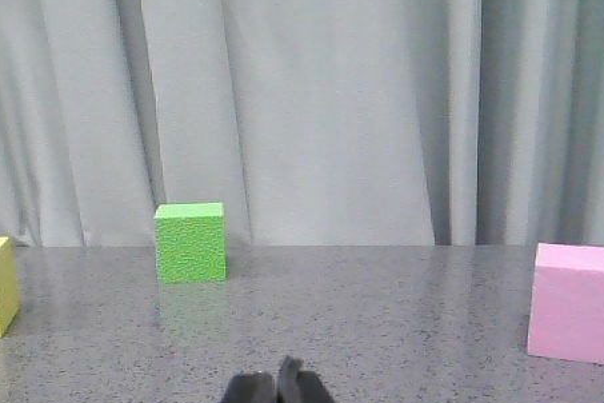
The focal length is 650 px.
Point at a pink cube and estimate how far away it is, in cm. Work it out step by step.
Position in the image: (590, 290)
Opposite edges: (584, 360), (595, 247)
Size in the image = √((595 - 584)² + (360 - 247)²) = 114 px
Physical size ≈ 7.5 cm
Depth = focal length × physical size / size in the image = 650 × 7.5 / 114 = 42.8 cm
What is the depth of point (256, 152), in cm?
69.8
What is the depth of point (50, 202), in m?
0.721
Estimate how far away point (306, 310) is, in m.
0.513
